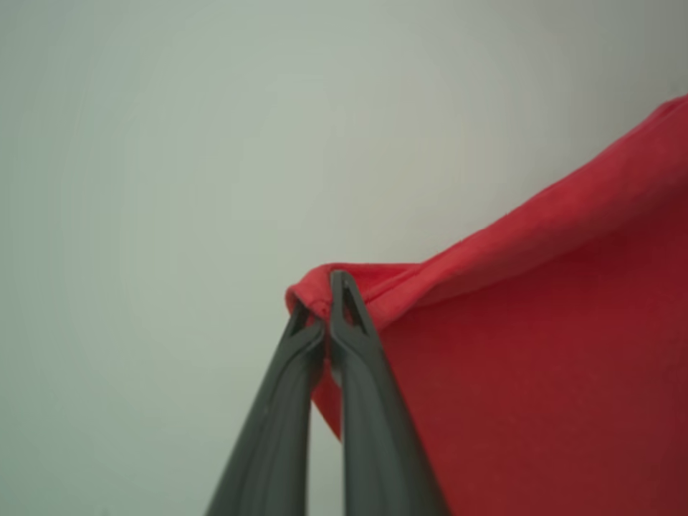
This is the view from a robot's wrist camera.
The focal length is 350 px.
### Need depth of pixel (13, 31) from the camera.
Approximately 39.3 centimeters.

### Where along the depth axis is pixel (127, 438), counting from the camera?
The depth is 37.6 centimeters.

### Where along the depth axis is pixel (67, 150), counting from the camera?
About 39.8 centimeters from the camera.

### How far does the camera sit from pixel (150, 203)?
I'd say 40.8 centimeters.

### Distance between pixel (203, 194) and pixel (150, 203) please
My estimate is 6.5 centimeters.

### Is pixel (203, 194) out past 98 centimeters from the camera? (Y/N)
N

